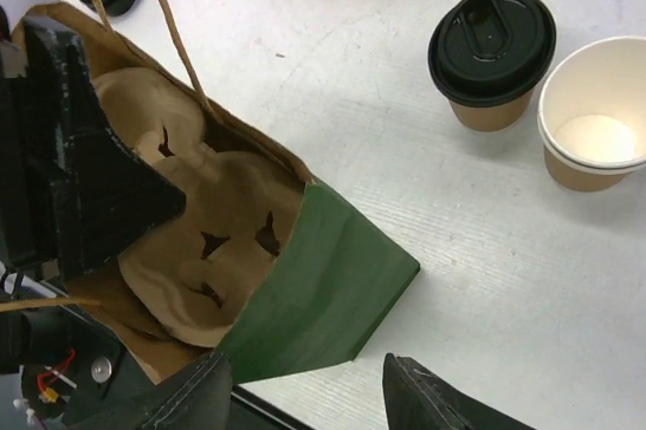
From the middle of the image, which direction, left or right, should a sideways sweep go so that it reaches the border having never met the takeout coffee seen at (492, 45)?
Left.
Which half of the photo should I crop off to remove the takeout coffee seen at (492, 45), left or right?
Right.
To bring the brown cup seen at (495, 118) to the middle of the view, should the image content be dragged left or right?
Left.
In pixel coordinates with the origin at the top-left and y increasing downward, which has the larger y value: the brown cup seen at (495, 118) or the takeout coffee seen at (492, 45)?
The brown cup.
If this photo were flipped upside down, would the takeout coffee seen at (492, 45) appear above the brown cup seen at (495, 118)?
No.
